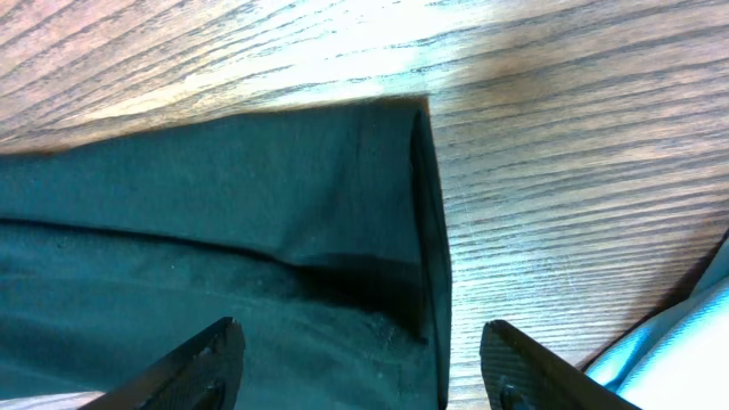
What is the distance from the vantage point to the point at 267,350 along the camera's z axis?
190mm

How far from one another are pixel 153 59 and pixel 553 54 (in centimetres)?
15.1

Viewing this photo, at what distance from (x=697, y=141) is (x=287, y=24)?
146mm

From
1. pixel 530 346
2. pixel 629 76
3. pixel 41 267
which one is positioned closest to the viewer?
pixel 530 346

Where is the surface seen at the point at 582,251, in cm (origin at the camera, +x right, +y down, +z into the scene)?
(8.9, 1.9, 14.8)

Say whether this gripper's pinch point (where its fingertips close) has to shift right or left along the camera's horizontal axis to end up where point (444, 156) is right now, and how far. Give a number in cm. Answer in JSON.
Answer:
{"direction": "right", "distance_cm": 3.2}

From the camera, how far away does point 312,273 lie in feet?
0.558

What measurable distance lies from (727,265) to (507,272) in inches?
2.92

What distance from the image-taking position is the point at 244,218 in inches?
6.48

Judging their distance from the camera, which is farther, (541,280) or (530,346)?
(541,280)

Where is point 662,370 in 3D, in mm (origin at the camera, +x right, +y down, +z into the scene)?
(118, 66, 143)

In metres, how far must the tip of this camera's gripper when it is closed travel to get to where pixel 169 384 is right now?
0.047

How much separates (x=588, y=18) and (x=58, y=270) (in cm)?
25.9

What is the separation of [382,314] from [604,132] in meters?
0.114

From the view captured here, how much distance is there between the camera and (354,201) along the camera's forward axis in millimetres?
150

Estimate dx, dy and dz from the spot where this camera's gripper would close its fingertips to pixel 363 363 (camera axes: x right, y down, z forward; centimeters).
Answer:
(0.2, 4.2, 8.2)

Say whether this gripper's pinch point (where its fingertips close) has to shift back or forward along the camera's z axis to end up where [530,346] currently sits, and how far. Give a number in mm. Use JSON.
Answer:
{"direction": "back", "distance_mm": 21}

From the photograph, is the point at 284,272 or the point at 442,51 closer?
the point at 442,51

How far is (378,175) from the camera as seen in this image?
0.145 meters

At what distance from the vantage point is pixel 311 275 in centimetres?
17.0

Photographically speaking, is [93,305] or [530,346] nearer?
[530,346]

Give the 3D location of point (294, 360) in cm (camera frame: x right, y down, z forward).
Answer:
(-3.4, 8.1, 19.0)

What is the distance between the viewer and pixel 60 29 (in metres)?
0.152

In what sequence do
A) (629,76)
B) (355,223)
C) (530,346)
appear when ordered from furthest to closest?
1. (355,223)
2. (629,76)
3. (530,346)

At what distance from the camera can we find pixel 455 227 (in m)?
0.155

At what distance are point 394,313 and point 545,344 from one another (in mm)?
73

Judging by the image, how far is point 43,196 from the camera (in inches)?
7.07
